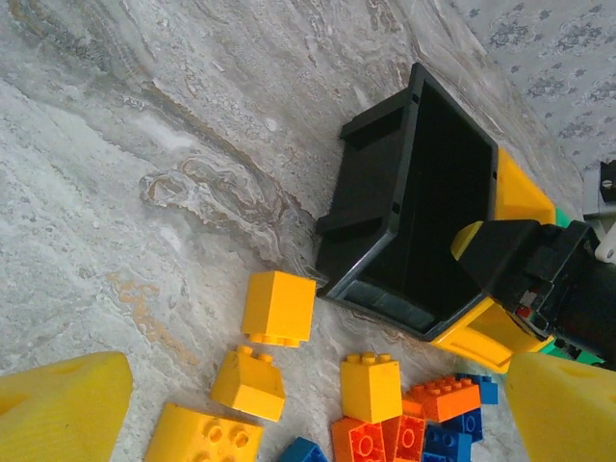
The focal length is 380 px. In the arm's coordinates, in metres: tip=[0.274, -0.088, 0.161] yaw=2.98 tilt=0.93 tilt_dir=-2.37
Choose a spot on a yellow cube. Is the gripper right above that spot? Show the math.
Yellow cube: pixel (248, 384)
Spot straight below the gripper: (148, 349)
Error right in the image ≈ 0.047 m
Error up in the image ≈ -0.019 m
Image right, in the arm's axes = (cos(yaw), sin(yaw)) = (cos(2.98), sin(2.98)) = (-0.987, 0.161)
Image up, in the arm's axes = (-sin(yaw), cos(yaw)) = (-0.161, -0.987)
Move = error right × image right + error up × image up = 0.047 × (-0.987, 0.161) + (-0.019) × (-0.161, -0.987) = (-0.043, 0.026) m
Goal = tip + move = (0.274, -0.088) + (-0.043, 0.026) = (0.231, -0.062) m
Distance to move = √((-0.043)² + 0.026²) = 0.050 m
Lined up (within 0.02 m)? 0.050 ≥ 0.02, so no
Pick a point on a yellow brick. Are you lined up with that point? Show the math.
Yellow brick: pixel (369, 375)
Spot straight below the gripper: (148, 349)
Error right in the image ≈ 0.140 m
Error up in the image ≈ -0.021 m
Image right, in the arm's axes = (cos(yaw), sin(yaw)) = (cos(2.98), sin(2.98)) = (-0.987, 0.161)
Image up, in the arm's axes = (-sin(yaw), cos(yaw)) = (-0.161, -0.987)
Move = error right × image right + error up × image up = 0.140 × (-0.987, 0.161) + (-0.021) × (-0.161, -0.987) = (-0.135, 0.043) m
Goal = tip + move = (0.274, -0.088) + (-0.135, 0.043) = (0.139, -0.045) m
Distance to move = √((-0.135)² + 0.043²) = 0.142 m
Lined up (within 0.02 m)? 0.142 ≥ 0.02, so no
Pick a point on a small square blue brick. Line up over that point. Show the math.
Small square blue brick: pixel (488, 389)
Spot straight below the gripper: (148, 349)
Error right in the image ≈ 0.297 m
Error up in the image ≈ -0.043 m
Image right, in the arm's axes = (cos(yaw), sin(yaw)) = (cos(2.98), sin(2.98)) = (-0.987, 0.161)
Image up, in the arm's axes = (-sin(yaw), cos(yaw)) = (-0.161, -0.987)
Move = error right × image right + error up × image up = 0.297 × (-0.987, 0.161) + (-0.043) × (-0.161, -0.987) = (-0.286, 0.090) m
Goal = tip + move = (0.274, -0.088) + (-0.286, 0.090) = (-0.012, 0.002) m
Distance to move = √((-0.286)² + 0.090²) = 0.300 m
Already lined up (within 0.02 m)? 0.300 ≥ 0.02, so no
